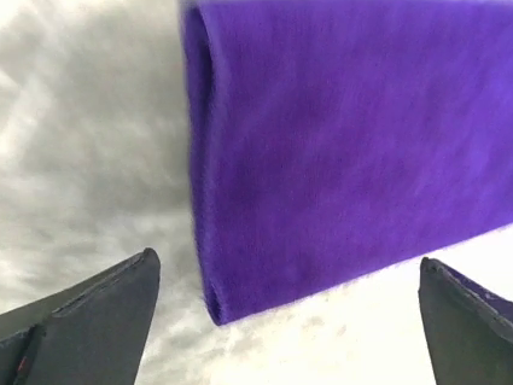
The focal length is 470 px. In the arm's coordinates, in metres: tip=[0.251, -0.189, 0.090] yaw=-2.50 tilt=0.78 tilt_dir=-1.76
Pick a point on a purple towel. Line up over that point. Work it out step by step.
Purple towel: at (375, 128)
Going straight down, the gripper lands at: (206, 206)
Offset right in the image ≈ 0.090 m
Offset up in the image ≈ 0.022 m
Image right, in the arm's axes = (cos(yaw), sin(yaw)) = (cos(-2.50), sin(-2.50)) = (-0.801, -0.598)
Image up, in the arm's axes = (-sin(yaw), cos(yaw)) = (0.598, -0.801)
Move = offset right · image right + offset up · image up = 0.090 · (-0.801, -0.598) + 0.022 · (0.598, -0.801) = (-0.059, -0.071) m
Goal = tip + move = (0.251, -0.189) + (-0.059, -0.071) = (0.192, -0.260) m
Distance to move = √((-0.059)² + (-0.071)²) = 0.092 m
Lined up already (within 0.02 m)? 0.092 ≥ 0.02, so no
